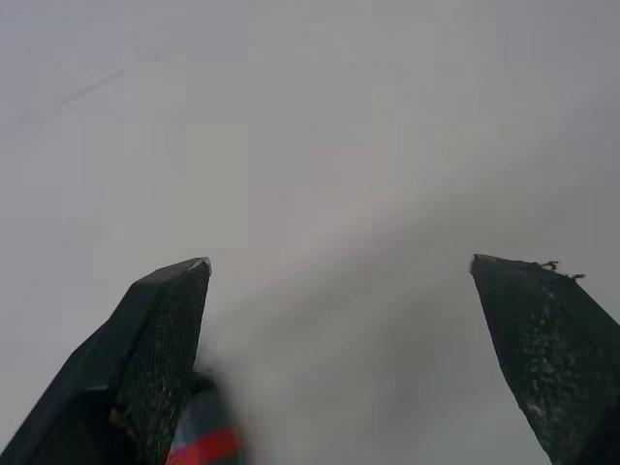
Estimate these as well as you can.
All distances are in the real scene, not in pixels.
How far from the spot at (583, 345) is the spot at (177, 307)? 7.3 centimeters
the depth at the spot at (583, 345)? 6.1 centimeters
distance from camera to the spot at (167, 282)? 7.5 centimeters
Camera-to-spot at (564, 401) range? 6.6 centimeters
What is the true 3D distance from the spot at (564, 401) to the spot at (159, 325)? 7.2 centimeters
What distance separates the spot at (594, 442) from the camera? 6.0 centimeters
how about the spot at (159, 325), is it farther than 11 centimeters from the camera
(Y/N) N
